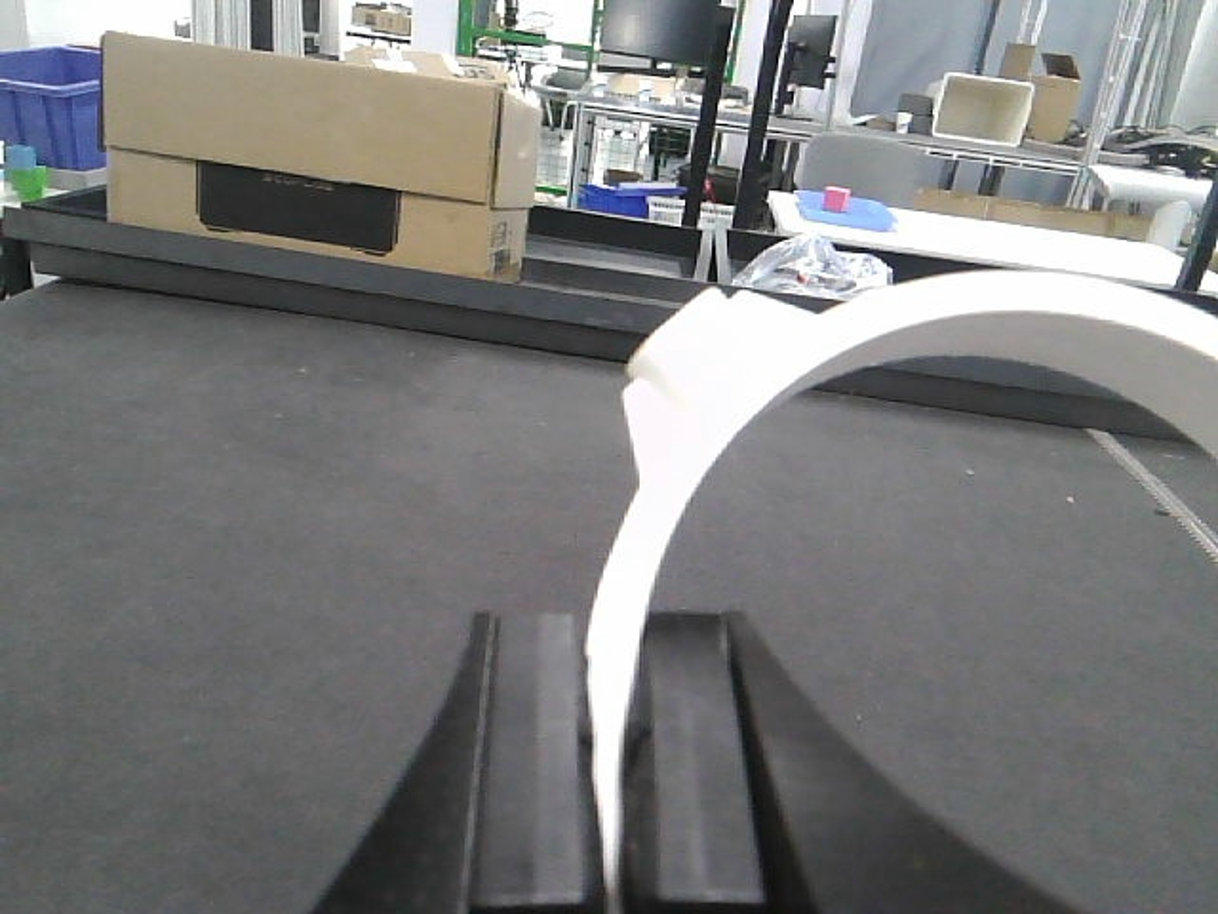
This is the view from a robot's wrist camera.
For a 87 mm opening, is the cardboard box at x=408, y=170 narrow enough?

no

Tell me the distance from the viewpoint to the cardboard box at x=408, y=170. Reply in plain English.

As far as I can tell, the cardboard box at x=408, y=170 is 1084 mm from the camera.

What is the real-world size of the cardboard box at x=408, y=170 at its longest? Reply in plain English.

Along its longest axis, the cardboard box at x=408, y=170 measures 495 mm.

